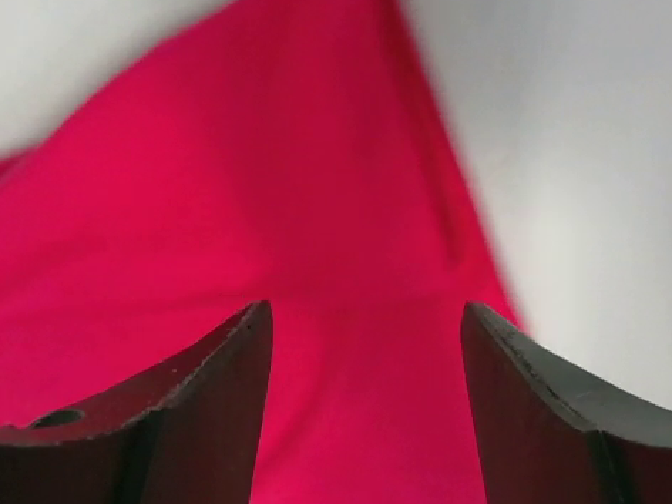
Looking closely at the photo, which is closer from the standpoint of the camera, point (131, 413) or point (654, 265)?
point (131, 413)

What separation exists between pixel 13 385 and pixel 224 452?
30.0cm

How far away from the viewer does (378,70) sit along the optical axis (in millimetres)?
204

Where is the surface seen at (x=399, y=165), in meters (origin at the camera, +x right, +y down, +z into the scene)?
(0.023, -0.034, 0.216)

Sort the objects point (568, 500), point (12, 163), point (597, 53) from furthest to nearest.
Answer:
point (12, 163), point (597, 53), point (568, 500)

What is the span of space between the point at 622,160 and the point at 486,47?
0.065 metres

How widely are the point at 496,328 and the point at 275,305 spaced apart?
5.94 inches

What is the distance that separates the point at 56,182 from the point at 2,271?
69 millimetres

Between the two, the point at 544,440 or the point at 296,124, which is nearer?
the point at 544,440

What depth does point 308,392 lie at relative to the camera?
276 millimetres

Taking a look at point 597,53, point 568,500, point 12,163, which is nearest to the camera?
point 568,500

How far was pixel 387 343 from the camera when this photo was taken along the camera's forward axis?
0.822ft

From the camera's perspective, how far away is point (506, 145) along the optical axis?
206mm

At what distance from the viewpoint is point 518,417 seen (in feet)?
0.310

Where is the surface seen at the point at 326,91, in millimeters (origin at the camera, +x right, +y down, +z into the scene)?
(-5, -60, 209)

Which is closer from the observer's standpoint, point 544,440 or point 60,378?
point 544,440

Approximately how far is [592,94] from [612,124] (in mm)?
13

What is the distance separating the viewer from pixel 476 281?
0.230m

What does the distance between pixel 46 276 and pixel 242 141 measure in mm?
140

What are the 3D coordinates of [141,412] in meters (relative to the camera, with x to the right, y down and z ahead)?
(-0.027, 0.022, 0.074)

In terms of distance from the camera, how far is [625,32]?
18.1cm

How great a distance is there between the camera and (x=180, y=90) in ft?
0.755

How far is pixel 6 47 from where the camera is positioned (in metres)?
0.246
